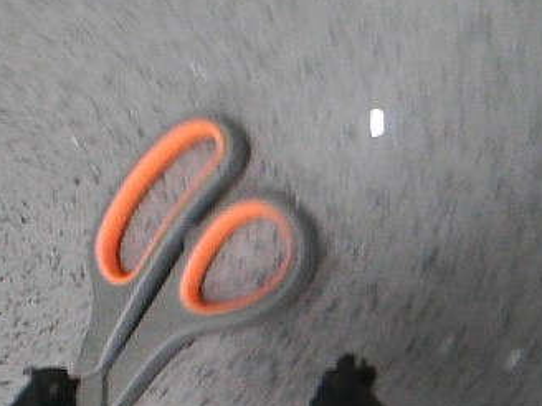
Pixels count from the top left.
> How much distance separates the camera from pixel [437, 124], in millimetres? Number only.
255
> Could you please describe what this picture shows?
A pair of scissors with grey and orange handles lies on a speckled grey surface, with dark gripper tips showing at the bottom edge.
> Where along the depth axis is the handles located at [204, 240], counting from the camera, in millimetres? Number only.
264
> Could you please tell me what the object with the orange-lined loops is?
A pair of scissors
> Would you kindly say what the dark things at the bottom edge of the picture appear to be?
Tips of the gripper's fingers
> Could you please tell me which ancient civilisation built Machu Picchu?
The Inca
